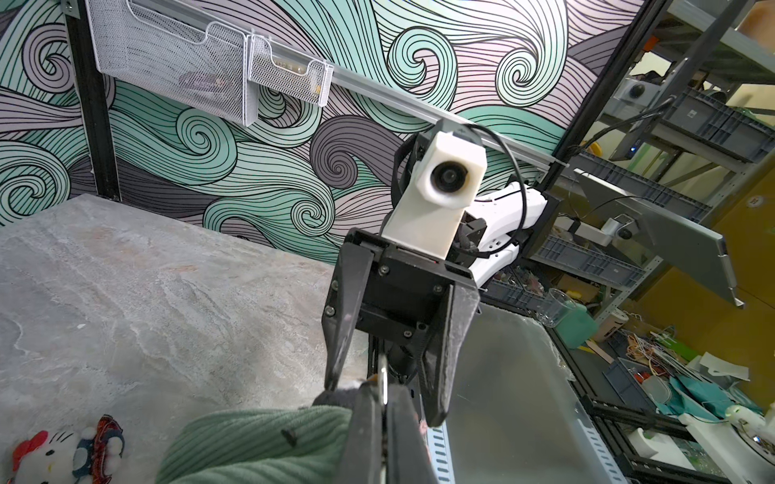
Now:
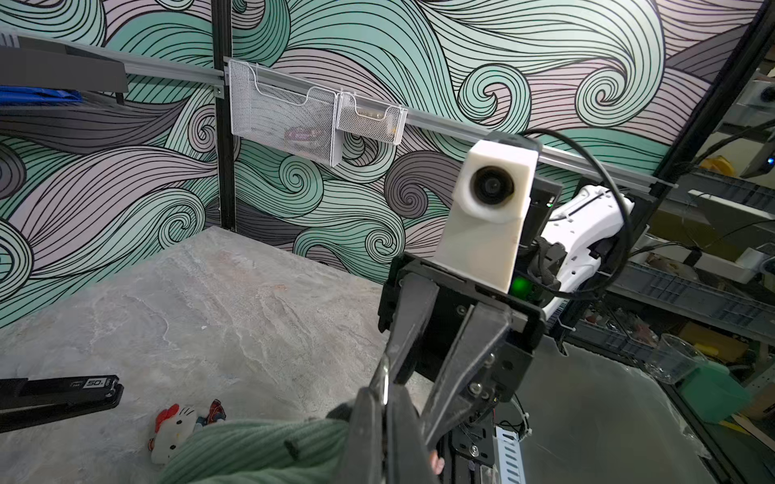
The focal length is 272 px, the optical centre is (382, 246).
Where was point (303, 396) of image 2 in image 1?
[224, 389]
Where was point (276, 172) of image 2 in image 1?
[172, 128]
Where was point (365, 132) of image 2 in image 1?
[284, 87]
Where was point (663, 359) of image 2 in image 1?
[548, 308]
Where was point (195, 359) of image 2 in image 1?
[72, 368]
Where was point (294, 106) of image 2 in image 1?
[189, 43]
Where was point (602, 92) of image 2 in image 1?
[518, 72]
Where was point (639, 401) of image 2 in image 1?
[531, 343]
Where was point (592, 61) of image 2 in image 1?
[511, 40]
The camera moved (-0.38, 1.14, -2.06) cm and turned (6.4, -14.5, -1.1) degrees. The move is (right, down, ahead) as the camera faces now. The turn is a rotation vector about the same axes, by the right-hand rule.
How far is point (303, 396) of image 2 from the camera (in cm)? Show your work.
In image 1: (224, 389)
Lens distortion: small, but non-square pixels can throw off triangulation
Depth by eye ≈ 45.3 cm
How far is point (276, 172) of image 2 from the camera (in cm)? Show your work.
In image 1: (172, 128)
Lens distortion: small
Without the rotation = (172, 128) rotated by (-6.4, 14.5, 1.1) degrees = (272, 173)
Parallax in x = 272 - 276 = -4 px, too small to triangulate
Depth by eye ≈ 78.2 cm
